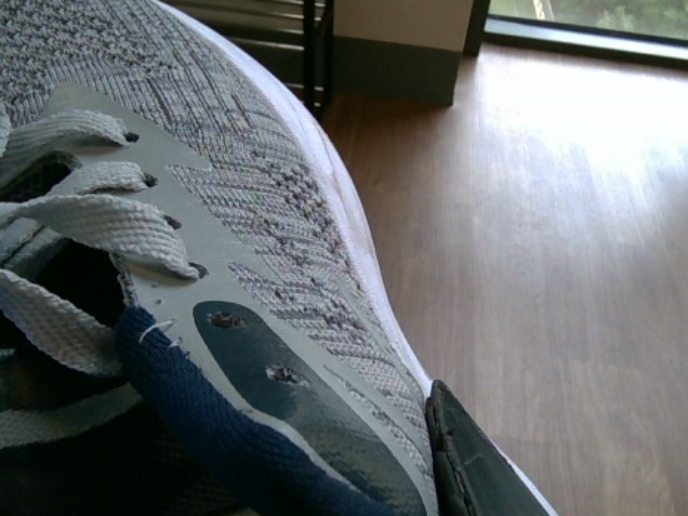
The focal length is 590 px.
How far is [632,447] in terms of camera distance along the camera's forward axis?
2.267ft

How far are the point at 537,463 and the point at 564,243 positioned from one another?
37.5 cm

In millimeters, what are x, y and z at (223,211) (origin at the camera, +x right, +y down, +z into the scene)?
(-21, -8, 106)

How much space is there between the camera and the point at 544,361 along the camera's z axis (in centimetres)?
75.9

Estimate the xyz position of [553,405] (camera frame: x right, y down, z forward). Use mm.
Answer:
(261, 184, 719)

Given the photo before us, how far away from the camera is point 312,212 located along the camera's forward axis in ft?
0.388

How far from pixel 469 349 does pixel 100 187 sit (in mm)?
711

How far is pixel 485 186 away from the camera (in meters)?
1.016

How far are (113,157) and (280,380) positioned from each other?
0.063 m

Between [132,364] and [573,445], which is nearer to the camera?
[132,364]

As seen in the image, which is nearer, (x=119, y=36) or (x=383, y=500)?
(x=383, y=500)

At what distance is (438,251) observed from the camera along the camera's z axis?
0.889m

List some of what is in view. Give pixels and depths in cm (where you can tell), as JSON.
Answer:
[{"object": "grey sneaker", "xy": [193, 189], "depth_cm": 11.0}, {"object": "rack", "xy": [319, 9]}]

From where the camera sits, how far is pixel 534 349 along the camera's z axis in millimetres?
771

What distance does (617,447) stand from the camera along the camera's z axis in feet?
2.264

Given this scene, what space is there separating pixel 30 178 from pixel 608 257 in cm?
91.8

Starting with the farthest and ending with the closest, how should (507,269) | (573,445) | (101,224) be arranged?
(507,269) > (573,445) > (101,224)

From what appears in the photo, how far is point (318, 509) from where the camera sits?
60 mm
